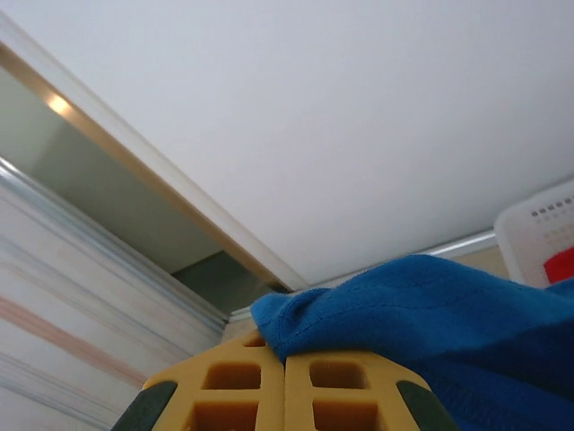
what is distance of pixel (224, 340) to the camera Roughly 102.1 cm.
Along the viewing direction, how far away is pixel (192, 266)? Roughly 374.4 cm.
Say whether pixel (118, 18) is located less than 80 cm from the camera that shot this. Return a boolean. True
depth from camera for pixel (481, 382) Roughly 9.1 cm.
For this image, determine the depth of pixel (229, 332). Roughly 102.9 cm.
Estimate the camera's range to pixel (569, 155). Roughly 57.7 cm.
Please give distance of pixel (229, 332) from pixel (224, 340). Roughly 2.5 cm.
From where this photo was taken, how far away is pixel (74, 142)? Roughly 274.2 cm.
